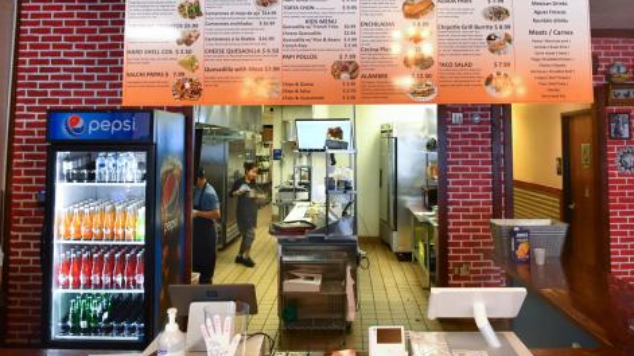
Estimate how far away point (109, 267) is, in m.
4.05
